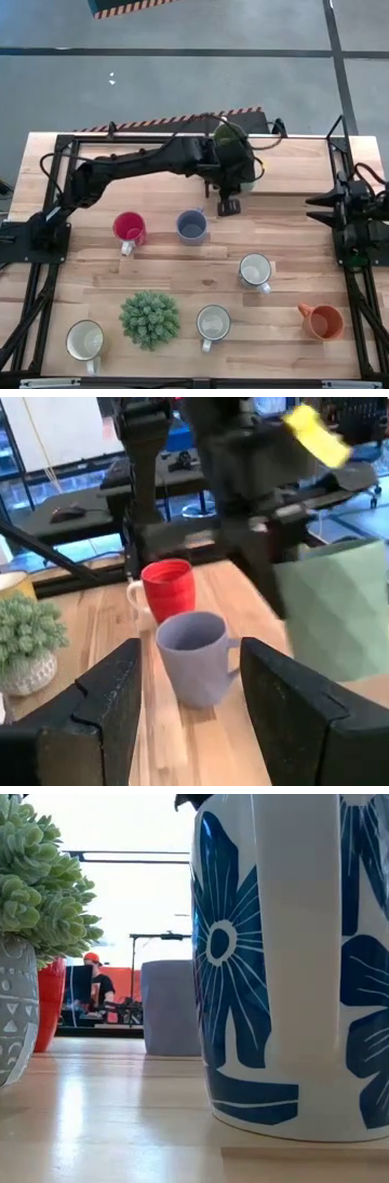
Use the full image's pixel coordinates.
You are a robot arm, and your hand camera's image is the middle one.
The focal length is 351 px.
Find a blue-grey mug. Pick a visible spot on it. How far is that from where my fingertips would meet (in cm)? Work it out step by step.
Where the fingertips would meet: at (194, 651), depth ≈ 10.9 cm
Blue-grey mug: at (199, 654), depth ≈ 39.4 cm
Ahead = object depth − fingertip depth = 39.4 − 10.9 = 28.5 cm
Right of the fingertips ≈ 3.2 cm
Down from the fingertips ≈ 5.2 cm
Straight-line distance = √(ahead² + right² + down²) = √(28.5² + 3.2² + 5.2²) = 29.1 cm
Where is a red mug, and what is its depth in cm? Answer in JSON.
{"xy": [170, 587], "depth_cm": 55.1}
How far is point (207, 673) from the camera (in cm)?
41.1
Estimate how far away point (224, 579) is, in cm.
74.3
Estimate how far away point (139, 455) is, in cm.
55.4
